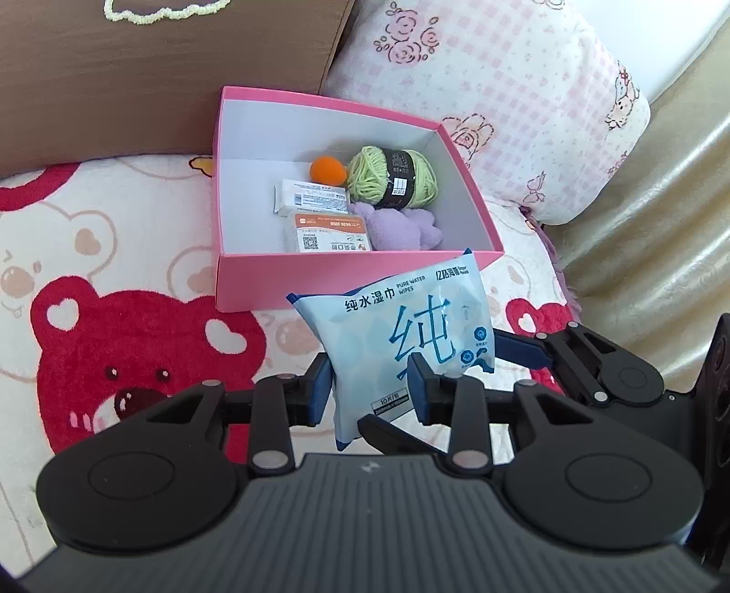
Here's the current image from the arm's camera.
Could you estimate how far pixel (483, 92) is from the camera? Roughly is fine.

Pixel (483, 92) appears at a camera distance of 0.41 m.

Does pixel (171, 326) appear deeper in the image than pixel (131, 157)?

Nope.

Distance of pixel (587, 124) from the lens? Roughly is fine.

The camera sees pixel (587, 124) at a depth of 0.47 m.

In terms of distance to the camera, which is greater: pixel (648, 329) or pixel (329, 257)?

Comparing pixel (648, 329) with pixel (329, 257), the object at greater depth is pixel (648, 329).

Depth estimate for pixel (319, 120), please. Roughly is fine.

Pixel (319, 120) appears at a camera distance of 0.38 m.

